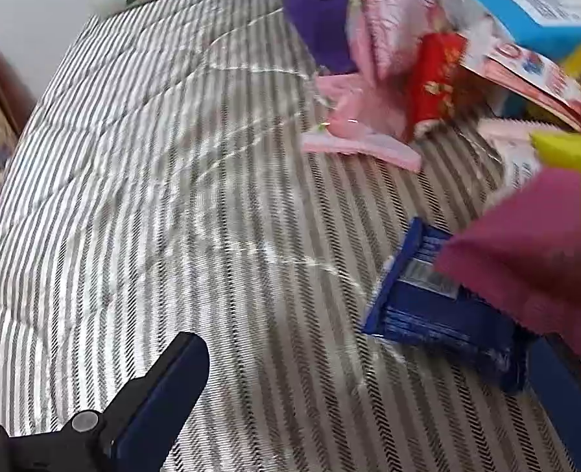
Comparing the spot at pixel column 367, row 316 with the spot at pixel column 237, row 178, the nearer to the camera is the spot at pixel column 367, row 316.
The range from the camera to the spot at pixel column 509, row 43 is 0.154 meters.
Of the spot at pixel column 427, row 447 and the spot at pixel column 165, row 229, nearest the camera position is the spot at pixel column 427, row 447.
